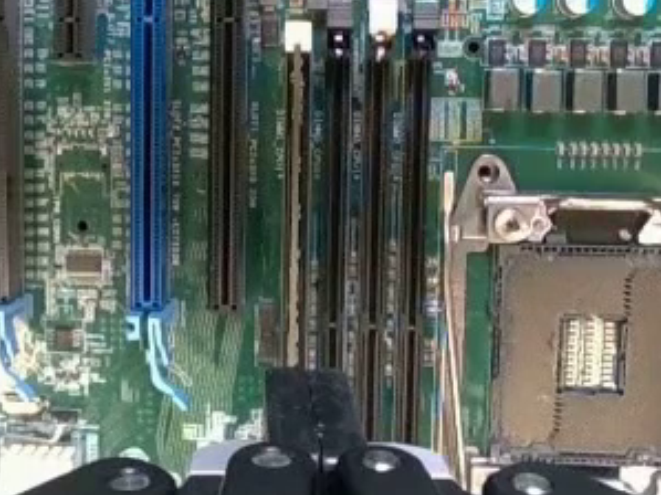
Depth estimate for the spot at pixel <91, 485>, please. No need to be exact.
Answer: 10 centimetres.
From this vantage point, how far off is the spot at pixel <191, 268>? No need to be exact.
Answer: 23 centimetres.
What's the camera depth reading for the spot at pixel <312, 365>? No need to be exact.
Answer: 24 centimetres.
